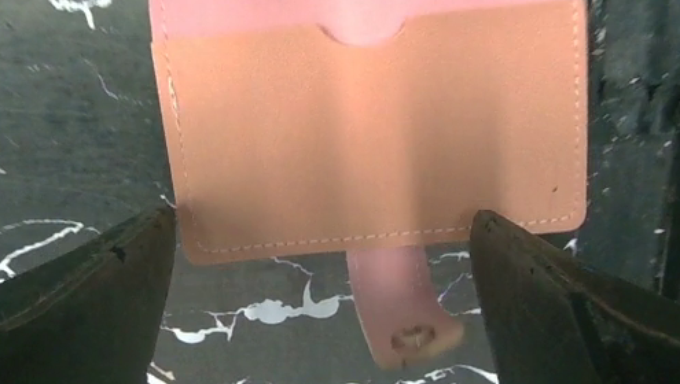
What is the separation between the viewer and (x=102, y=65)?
6.07 inches

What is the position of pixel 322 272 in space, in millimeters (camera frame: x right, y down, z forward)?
(-5, 23, 177)

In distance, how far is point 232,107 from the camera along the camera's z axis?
5.77 inches

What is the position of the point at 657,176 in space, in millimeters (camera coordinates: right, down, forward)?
(93, -5, 174)

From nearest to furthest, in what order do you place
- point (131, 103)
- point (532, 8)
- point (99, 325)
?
point (99, 325) < point (532, 8) < point (131, 103)

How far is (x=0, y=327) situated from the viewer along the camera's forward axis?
0.07 meters

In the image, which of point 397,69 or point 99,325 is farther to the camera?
point 397,69

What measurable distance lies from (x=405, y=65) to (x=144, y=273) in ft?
0.25

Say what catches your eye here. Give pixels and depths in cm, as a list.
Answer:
- card holder (375, 133): 14.6 cm

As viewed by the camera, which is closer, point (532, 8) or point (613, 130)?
point (532, 8)

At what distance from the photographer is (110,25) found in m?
0.15

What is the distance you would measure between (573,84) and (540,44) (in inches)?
0.50

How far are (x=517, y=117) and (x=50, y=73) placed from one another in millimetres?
122

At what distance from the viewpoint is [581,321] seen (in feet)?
0.29

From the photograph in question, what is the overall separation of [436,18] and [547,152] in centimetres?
4.3

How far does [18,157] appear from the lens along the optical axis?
0.16 meters

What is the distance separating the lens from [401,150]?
0.15 meters

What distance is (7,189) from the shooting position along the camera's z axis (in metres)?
0.17
